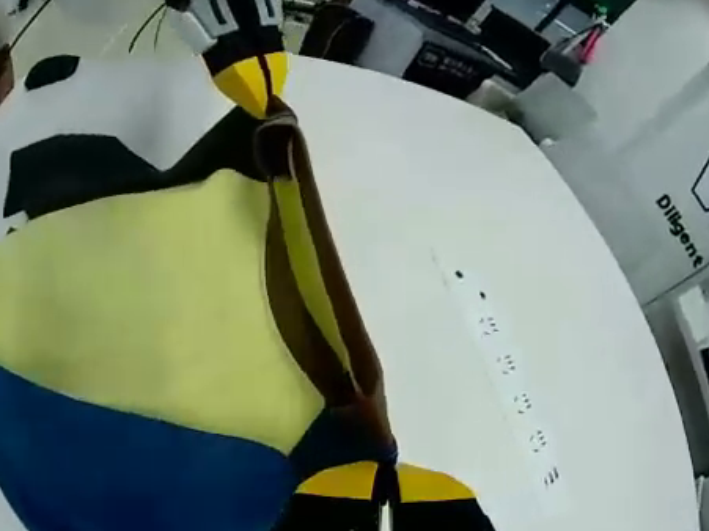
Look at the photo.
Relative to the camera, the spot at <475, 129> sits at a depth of 61.4 cm.
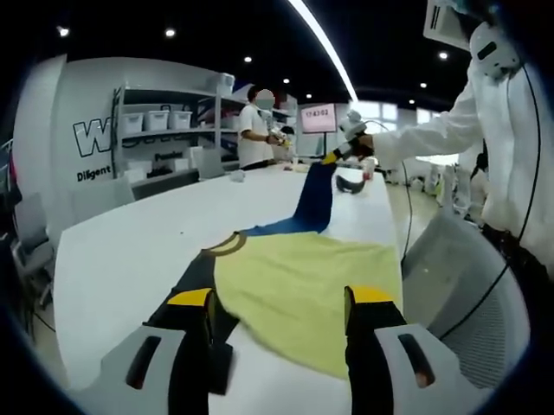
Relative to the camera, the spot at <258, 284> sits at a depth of 31.6 cm.
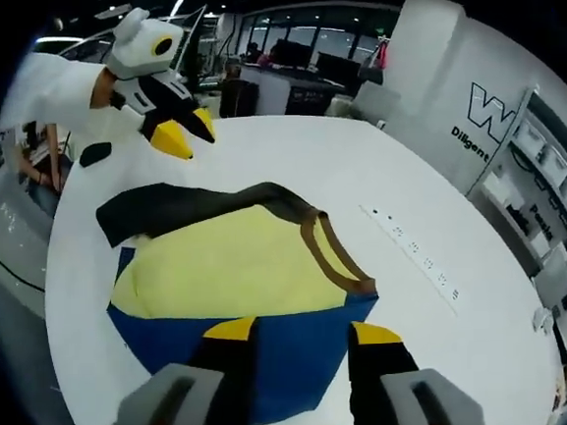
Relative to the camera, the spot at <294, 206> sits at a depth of 31.9 cm.
